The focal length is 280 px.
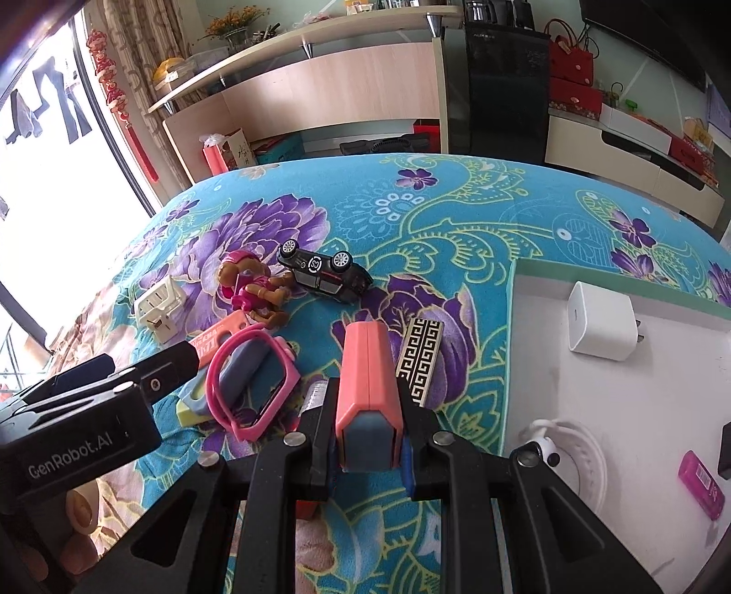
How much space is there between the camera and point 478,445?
121mm

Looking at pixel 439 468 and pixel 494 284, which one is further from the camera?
pixel 494 284

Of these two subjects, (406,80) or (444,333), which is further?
(406,80)

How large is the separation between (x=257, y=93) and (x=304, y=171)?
52.11 inches

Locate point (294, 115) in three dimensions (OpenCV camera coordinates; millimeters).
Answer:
(-364, -1045, 1172)

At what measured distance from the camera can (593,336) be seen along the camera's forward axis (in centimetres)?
11.7

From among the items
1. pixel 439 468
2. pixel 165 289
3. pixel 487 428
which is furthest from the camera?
pixel 165 289

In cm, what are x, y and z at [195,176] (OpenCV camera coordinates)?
(-86.5, -70.8, 111.7)

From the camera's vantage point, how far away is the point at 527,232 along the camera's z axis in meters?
0.20

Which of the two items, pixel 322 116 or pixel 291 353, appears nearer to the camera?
pixel 291 353

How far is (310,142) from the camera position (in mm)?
1461

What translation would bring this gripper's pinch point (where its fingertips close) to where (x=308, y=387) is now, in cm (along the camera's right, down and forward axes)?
(-3.4, 0.7, 2.9)

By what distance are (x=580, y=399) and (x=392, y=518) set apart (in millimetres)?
119

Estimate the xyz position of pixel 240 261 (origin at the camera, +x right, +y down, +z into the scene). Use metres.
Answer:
(-0.092, -0.039, 0.191)

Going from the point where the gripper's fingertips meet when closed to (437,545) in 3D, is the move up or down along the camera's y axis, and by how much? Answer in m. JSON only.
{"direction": "down", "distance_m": 0.070}

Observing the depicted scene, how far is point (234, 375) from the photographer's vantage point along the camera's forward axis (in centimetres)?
15.2

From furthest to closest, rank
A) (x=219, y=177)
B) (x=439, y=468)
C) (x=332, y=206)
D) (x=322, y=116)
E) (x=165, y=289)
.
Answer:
(x=322, y=116), (x=219, y=177), (x=332, y=206), (x=165, y=289), (x=439, y=468)

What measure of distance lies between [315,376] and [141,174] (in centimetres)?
155.4

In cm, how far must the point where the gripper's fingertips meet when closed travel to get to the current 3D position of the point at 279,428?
5.8

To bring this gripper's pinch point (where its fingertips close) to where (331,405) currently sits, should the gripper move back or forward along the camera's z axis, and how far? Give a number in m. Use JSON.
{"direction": "back", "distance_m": 0.034}

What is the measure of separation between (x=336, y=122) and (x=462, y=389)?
146.1cm

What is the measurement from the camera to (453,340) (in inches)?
6.35

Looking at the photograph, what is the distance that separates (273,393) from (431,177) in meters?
0.25

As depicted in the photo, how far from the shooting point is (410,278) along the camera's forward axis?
0.19 meters

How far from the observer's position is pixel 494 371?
0.14 meters

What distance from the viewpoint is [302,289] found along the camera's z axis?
0.20 m

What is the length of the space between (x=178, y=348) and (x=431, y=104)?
4.452 feet
